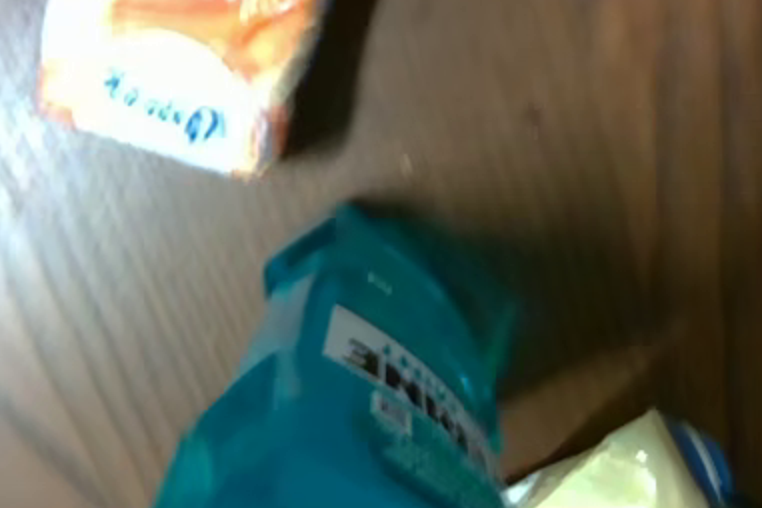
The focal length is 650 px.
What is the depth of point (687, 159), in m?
0.175
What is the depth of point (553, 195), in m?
0.178
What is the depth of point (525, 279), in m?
0.186
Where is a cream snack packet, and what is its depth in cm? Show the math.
Location: (175, 45)
Edges: (43, 52), (301, 70)
Size in pixels = √((301 - 43)² + (70 - 52)²) = 259 px
Real size ≈ 5.4 cm
Distance = focal length × real size / size in pixels = 650 × 5.4 / 259 = 13.6 cm
